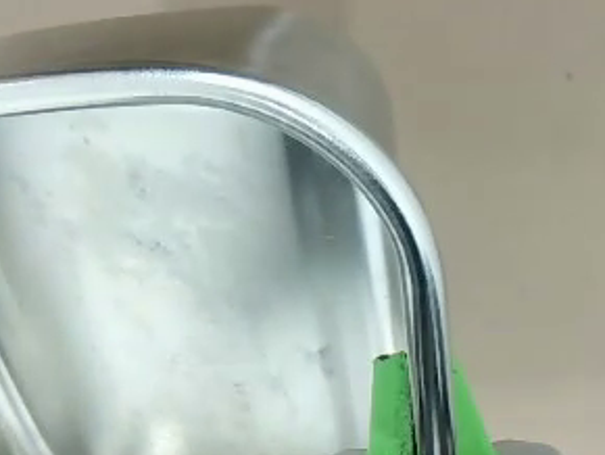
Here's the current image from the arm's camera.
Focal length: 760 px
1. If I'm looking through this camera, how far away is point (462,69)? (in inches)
Approx. 12.7 in
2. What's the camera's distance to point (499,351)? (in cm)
Approx. 37.9 cm
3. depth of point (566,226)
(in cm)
Approx. 34.3 cm
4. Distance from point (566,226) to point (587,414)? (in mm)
Approx. 115 mm
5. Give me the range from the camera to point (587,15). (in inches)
Approx. 11.9 in
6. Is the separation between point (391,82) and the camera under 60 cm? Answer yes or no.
Yes
